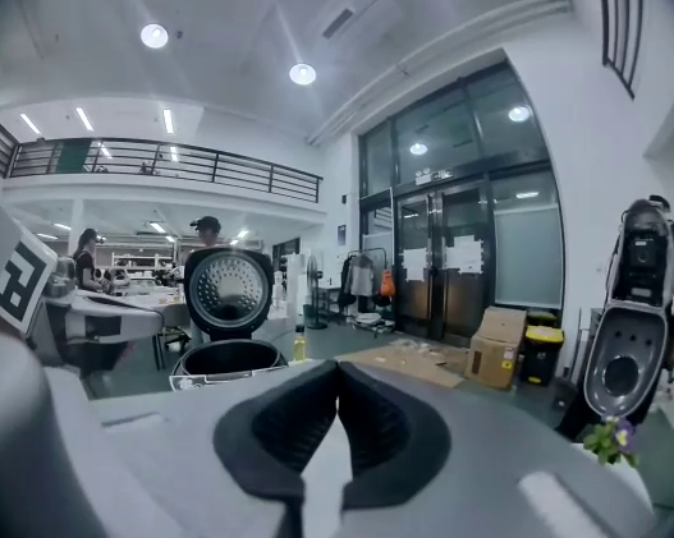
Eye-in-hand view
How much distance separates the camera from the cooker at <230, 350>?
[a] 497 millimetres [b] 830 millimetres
[a]
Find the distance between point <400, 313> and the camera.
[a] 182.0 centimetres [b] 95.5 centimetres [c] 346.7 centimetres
[c]
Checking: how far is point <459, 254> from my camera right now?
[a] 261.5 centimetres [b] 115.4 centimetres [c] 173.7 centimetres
[a]
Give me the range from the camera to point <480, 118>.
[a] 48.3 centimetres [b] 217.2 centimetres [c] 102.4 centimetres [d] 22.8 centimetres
[b]
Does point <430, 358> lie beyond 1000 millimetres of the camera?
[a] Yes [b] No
[a]
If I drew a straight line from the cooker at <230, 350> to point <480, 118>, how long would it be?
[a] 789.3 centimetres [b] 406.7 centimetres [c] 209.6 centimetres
[b]
